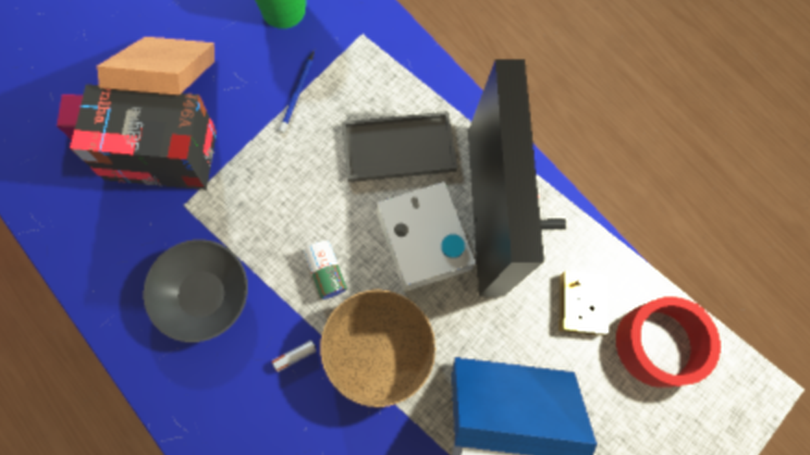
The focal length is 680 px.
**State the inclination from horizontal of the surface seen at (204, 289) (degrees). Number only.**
0

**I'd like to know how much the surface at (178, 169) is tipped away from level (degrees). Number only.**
90

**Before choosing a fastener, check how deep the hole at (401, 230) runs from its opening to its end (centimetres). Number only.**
3

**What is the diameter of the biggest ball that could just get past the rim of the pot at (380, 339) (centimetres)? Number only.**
12

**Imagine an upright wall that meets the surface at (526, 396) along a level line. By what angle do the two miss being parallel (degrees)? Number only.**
44

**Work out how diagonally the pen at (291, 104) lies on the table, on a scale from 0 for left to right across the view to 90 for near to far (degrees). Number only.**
73

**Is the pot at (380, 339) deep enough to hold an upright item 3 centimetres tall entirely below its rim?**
Yes.

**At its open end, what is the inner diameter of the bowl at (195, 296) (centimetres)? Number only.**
11

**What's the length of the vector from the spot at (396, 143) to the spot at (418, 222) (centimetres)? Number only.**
12

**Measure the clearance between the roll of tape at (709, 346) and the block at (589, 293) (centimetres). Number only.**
2

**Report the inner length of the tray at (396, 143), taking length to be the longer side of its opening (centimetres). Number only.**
13

